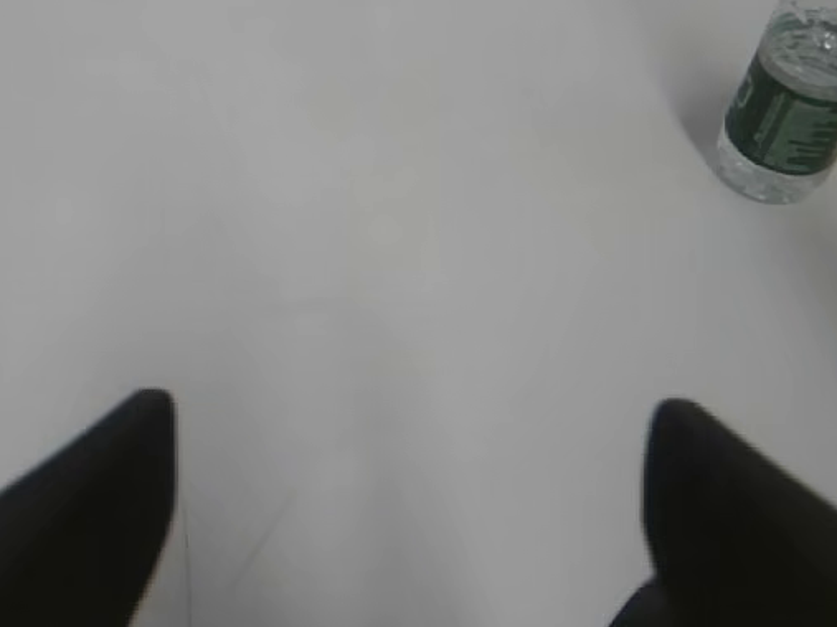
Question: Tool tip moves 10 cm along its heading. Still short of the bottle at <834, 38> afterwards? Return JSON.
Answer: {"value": true}

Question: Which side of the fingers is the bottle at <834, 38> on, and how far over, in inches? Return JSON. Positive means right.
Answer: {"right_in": 7.5}

